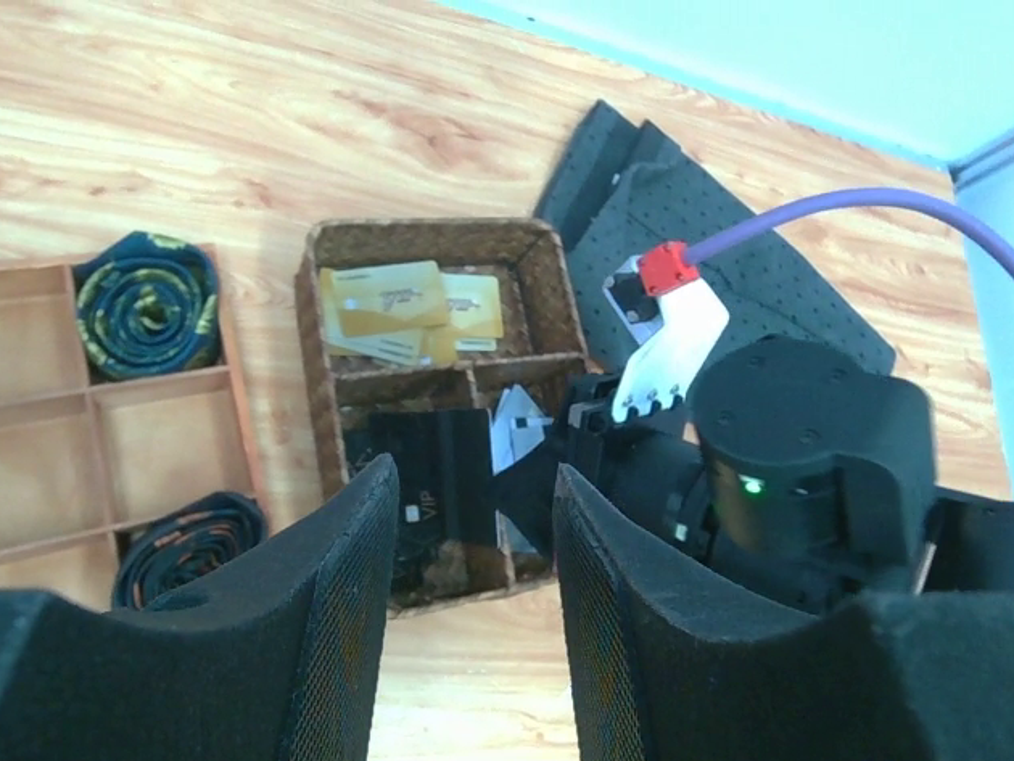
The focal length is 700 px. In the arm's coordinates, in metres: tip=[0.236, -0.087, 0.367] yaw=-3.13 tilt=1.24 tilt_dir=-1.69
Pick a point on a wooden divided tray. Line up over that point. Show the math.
Wooden divided tray: pixel (66, 457)
Where the gripper would land: (285, 585)
Gap right in the picture ≈ -0.144 m
Gap up in the picture ≈ 0.071 m
Picture right, in the arm's axes = (cos(yaw), sin(yaw)) = (cos(-3.13), sin(-3.13)) = (-1.000, -0.012)
Picture up, in the arm's axes = (-sin(yaw), cos(yaw)) = (0.012, -1.000)
Move = gap right × picture right + gap up × picture up = -0.144 × (-1.000, -0.012) + 0.071 × (0.012, -1.000) = (0.145, -0.069) m
Goal = tip + move = (0.236, -0.087) + (0.145, -0.069) = (0.381, -0.156) m
Distance to move = √(0.145² + (-0.069)²) = 0.161 m
Lined up before the move (within 0.02 m)? 0.161 ≥ 0.02, so no
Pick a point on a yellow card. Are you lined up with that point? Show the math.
Yellow card: pixel (388, 296)
Where the gripper would land: (285, 585)
Gap right in the picture ≈ 0.053 m
Gap up in the picture ≈ 0.217 m
Picture right, in the arm's axes = (cos(yaw), sin(yaw)) = (cos(-3.13), sin(-3.13)) = (-1.000, -0.012)
Picture up, in the arm's axes = (-sin(yaw), cos(yaw)) = (0.012, -1.000)
Move = gap right × picture right + gap up × picture up = 0.053 × (-1.000, -0.012) + 0.217 × (0.012, -1.000) = (-0.050, -0.218) m
Goal = tip + move = (0.236, -0.087) + (-0.050, -0.218) = (0.186, -0.305) m
Distance to move = √((-0.050)² + (-0.218)²) = 0.224 m
Lined up (within 0.02 m)? 0.224 ≥ 0.02, so no
